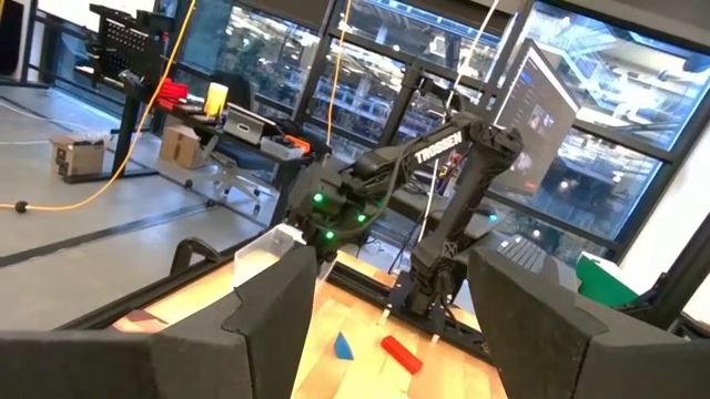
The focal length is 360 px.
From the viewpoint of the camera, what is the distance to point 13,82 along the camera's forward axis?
149.30 inches

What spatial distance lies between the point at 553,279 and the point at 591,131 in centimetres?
266.4

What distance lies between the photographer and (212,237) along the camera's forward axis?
263.4cm

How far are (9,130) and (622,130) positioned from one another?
17.326ft

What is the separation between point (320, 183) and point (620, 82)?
142.79 inches

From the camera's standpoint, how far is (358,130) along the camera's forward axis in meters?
3.62

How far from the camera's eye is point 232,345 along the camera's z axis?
0.181 ft

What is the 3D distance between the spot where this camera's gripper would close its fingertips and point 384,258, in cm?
304.5

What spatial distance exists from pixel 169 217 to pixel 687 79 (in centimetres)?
435.0

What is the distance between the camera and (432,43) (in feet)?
11.12

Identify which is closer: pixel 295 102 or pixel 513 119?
pixel 513 119

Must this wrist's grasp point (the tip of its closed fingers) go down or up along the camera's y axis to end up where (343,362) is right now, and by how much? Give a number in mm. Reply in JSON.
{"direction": "down", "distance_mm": 233}

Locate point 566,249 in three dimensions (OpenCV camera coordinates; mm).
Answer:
(1980, 449, 3387)

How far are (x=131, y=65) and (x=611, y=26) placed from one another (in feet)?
12.17

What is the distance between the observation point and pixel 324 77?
3621mm

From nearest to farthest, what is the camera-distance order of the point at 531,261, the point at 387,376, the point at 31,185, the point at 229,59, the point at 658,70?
the point at 387,376 < the point at 531,261 < the point at 31,185 < the point at 658,70 < the point at 229,59

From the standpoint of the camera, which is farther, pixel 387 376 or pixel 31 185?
pixel 31 185

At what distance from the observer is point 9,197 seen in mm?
2150

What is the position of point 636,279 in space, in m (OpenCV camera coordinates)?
(2.224, 0.617, 2.835)

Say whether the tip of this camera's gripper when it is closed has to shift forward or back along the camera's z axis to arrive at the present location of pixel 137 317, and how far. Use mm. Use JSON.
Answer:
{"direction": "forward", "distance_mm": 362}

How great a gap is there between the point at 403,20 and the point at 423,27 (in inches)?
8.01

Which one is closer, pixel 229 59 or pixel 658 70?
pixel 658 70

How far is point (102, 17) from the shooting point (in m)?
2.19

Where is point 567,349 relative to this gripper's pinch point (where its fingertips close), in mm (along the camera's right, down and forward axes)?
(26, 6, -49)

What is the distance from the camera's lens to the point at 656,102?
10.037ft

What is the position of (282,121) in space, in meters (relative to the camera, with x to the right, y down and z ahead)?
(-0.505, -0.541, 2.377)

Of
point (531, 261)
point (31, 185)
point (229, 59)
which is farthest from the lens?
point (229, 59)
